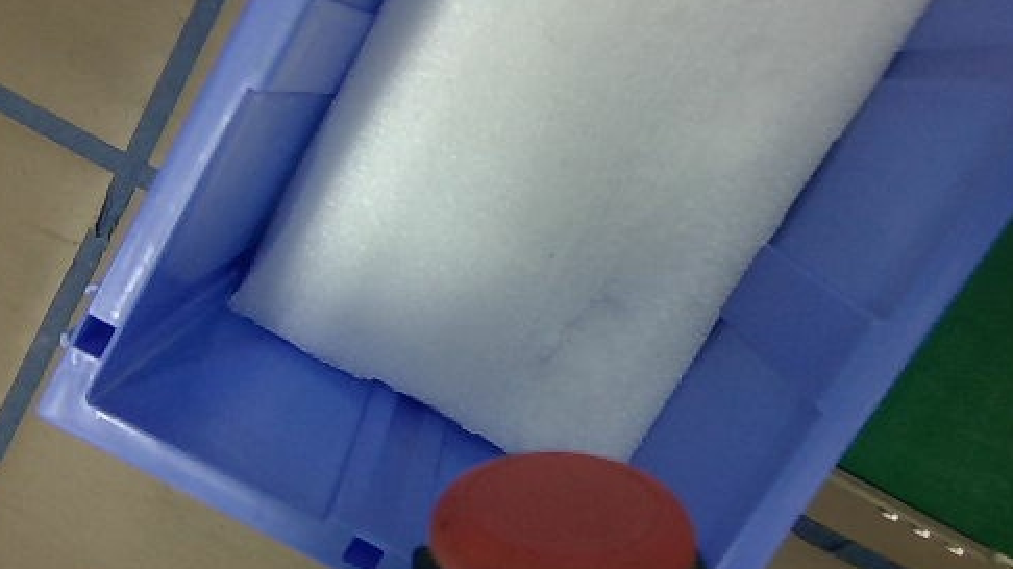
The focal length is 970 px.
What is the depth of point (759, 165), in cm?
33.1
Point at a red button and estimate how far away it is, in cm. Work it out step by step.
Position in the image: (559, 538)
Endpoints: (432, 539), (695, 539)
Apparent size = 695 - 432 = 263 px
True size ≈ 4.1 cm
Depth = focal length × true size / apparent size = 970 × 4.1 / 263 = 15.1 cm
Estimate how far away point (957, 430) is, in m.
0.36
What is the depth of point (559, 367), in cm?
34.5
